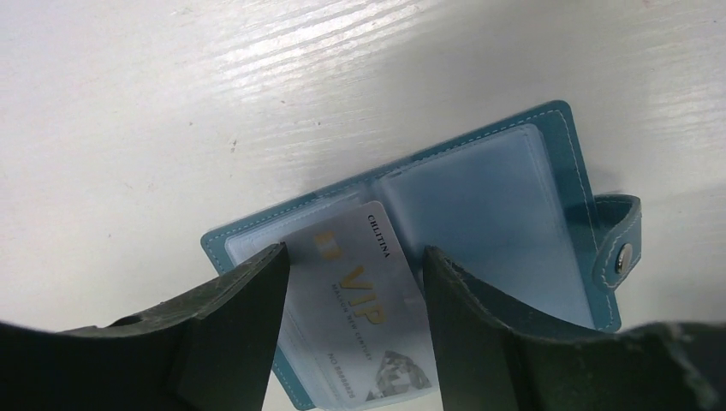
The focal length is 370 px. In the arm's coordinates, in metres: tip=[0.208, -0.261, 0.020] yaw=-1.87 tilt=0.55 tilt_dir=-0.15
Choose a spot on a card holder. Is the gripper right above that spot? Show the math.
Card holder: pixel (484, 197)
Where the gripper would land: (356, 251)
Offset right in the image ≈ 0.048 m
Offset up in the image ≈ 0.024 m
Image right, in the arm's axes = (cos(yaw), sin(yaw)) = (cos(-1.87), sin(-1.87)) = (-0.295, -0.956)
Image up, in the arm's axes = (-sin(yaw), cos(yaw)) = (0.956, -0.295)
Move = offset right × image right + offset up × image up = 0.048 × (-0.295, -0.956) + 0.024 × (0.956, -0.295) = (0.009, -0.053) m
Goal = tip + move = (0.208, -0.261) + (0.009, -0.053) = (0.217, -0.314) m
Length of the move = √(0.009² + (-0.053)²) = 0.054 m
Lined up (within 0.02 m)? 0.054 ≥ 0.02, so no
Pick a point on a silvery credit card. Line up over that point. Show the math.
Silvery credit card: pixel (354, 303)
Where the gripper would land: (356, 251)
Offset right in the image ≈ -0.001 m
Offset up in the image ≈ -0.022 m
Image right, in the arm's axes = (cos(yaw), sin(yaw)) = (cos(-1.87), sin(-1.87)) = (-0.295, -0.956)
Image up, in the arm's axes = (-sin(yaw), cos(yaw)) = (0.956, -0.295)
Move = offset right × image right + offset up × image up = -0.001 × (-0.295, -0.956) + (-0.022) × (0.956, -0.295) = (-0.021, 0.007) m
Goal = tip + move = (0.208, -0.261) + (-0.021, 0.007) = (0.187, -0.254) m
Length of the move = √((-0.021)² + 0.007²) = 0.022 m
Lined up to begin with (within 0.02 m)? 0.022 ≥ 0.02, so no
